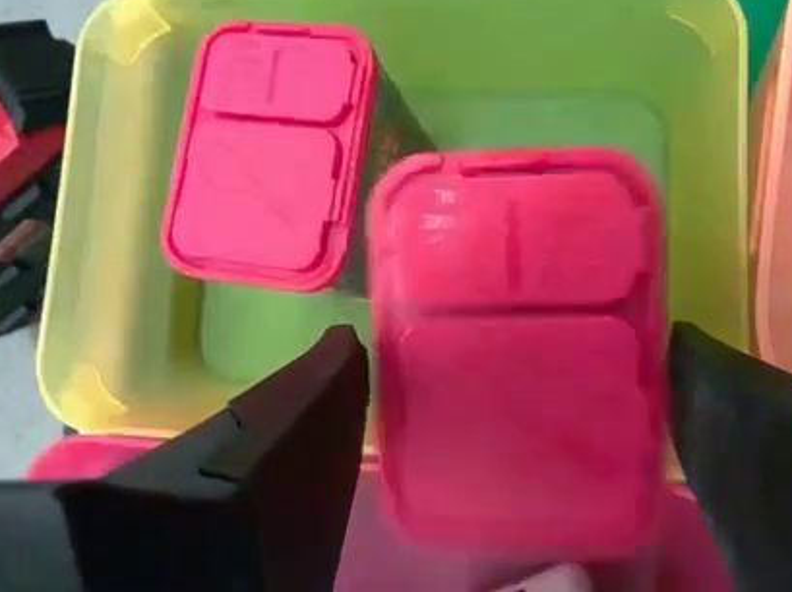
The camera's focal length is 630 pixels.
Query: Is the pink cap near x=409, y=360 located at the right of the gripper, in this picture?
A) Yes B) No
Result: B
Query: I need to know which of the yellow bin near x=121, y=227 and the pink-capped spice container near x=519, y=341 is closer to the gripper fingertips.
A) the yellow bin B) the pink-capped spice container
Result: B
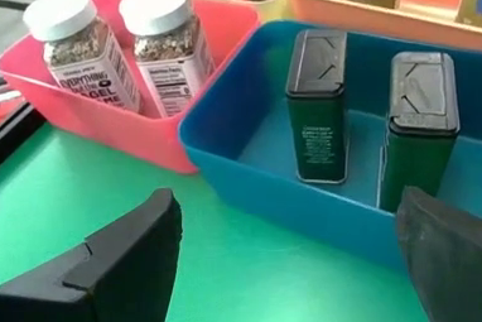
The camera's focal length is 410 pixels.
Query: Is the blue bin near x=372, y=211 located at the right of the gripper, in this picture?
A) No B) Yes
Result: B
